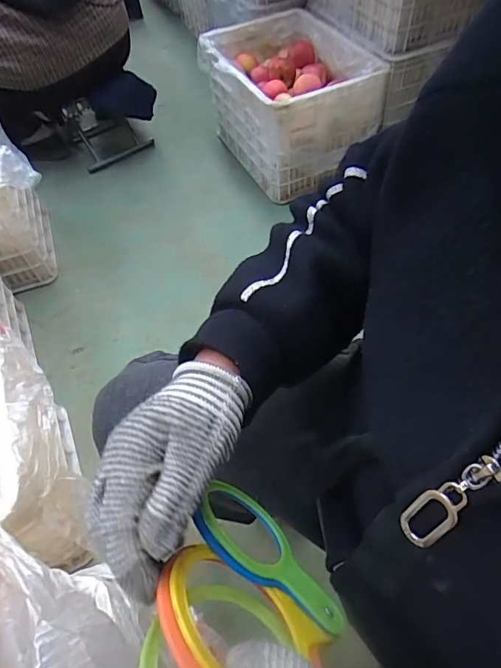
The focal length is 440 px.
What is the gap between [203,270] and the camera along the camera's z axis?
3.798 feet

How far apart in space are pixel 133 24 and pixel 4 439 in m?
2.112

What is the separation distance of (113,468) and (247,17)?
146.5 centimetres

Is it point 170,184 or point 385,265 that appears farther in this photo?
point 170,184

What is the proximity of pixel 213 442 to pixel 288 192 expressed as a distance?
1.101 meters

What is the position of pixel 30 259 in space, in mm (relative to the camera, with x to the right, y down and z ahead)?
(-549, -184, 1116)

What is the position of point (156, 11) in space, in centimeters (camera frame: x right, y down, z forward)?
(-43.9, -151.5, 212.3)

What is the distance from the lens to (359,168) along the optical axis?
321mm

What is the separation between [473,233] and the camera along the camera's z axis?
0.192 meters

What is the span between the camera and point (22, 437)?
0.588 metres

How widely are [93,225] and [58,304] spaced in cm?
30.4

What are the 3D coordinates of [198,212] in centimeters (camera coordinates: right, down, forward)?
(-15.0, -35.5, 129.8)

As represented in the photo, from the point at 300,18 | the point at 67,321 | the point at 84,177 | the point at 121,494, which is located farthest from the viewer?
the point at 84,177

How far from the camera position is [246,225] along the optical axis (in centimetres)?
122.0

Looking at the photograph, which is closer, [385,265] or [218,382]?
[385,265]

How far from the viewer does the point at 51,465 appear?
0.623 meters

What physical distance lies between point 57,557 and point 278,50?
141.7 cm

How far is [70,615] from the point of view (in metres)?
0.290

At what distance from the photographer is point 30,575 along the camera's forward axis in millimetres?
294

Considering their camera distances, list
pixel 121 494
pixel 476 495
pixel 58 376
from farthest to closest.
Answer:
1. pixel 58 376
2. pixel 121 494
3. pixel 476 495

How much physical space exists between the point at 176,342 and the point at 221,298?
0.732 meters

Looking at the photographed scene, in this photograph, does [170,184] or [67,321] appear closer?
[67,321]

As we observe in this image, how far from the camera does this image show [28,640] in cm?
29.5
